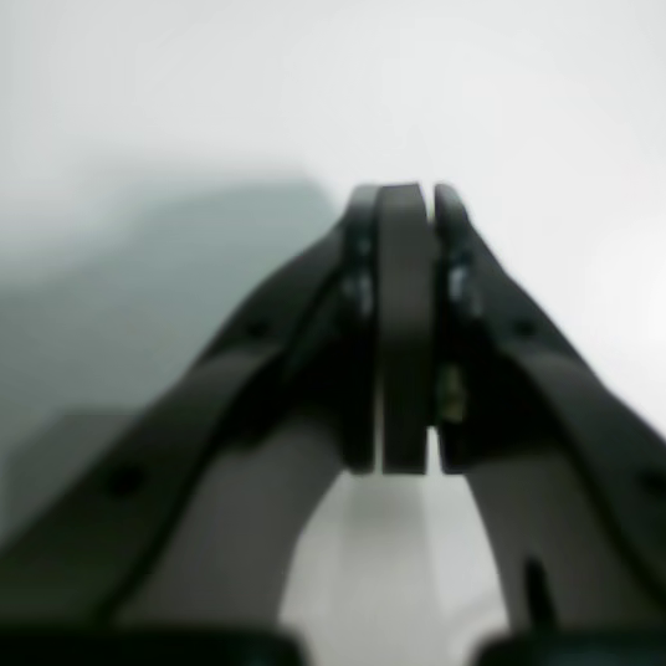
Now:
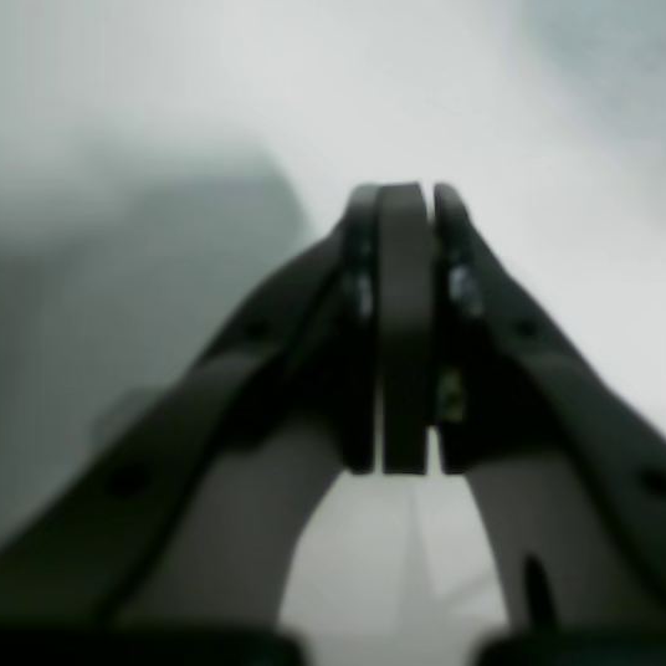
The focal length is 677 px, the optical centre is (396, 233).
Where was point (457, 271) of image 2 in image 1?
on the gripper
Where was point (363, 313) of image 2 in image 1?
on the gripper
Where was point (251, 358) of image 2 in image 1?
on the gripper
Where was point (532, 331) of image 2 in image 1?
on the gripper
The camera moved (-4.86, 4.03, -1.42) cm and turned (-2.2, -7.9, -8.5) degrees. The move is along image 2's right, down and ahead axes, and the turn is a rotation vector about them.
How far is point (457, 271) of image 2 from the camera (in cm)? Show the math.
In image 1: it moves with the camera, so can't triangulate
Depth ~ 9.7 cm
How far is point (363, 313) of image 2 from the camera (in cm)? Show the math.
In image 1: it moves with the camera, so can't triangulate
Depth ~ 9.7 cm
